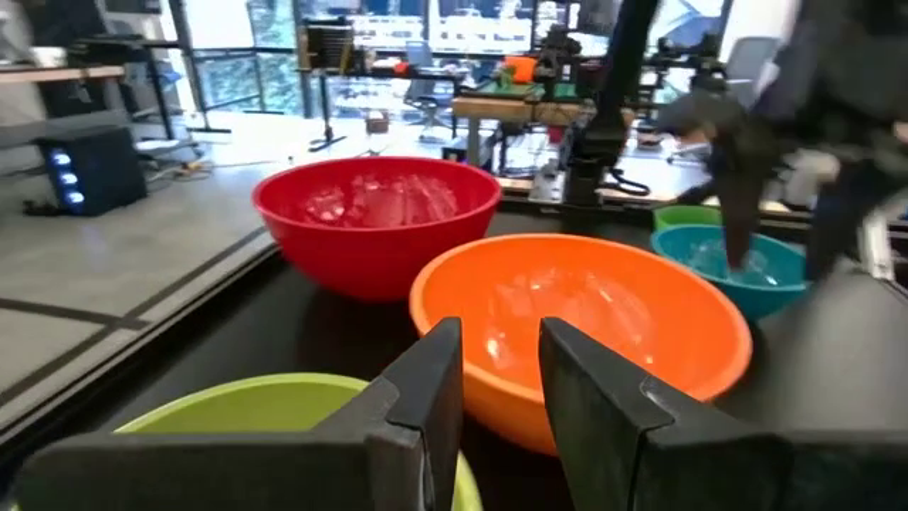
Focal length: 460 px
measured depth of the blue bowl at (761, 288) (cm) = 40.0
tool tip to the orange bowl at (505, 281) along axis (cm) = 27.9
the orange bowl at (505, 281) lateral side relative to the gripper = right
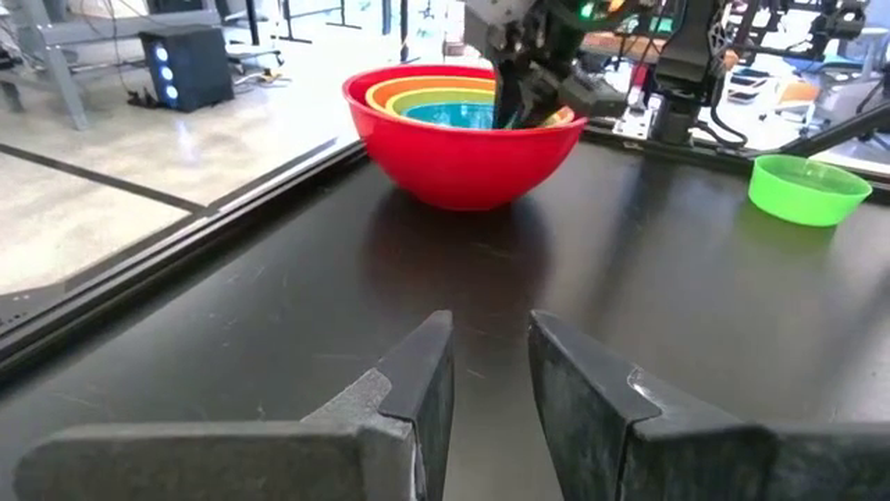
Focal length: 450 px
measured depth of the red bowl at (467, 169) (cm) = 38.4
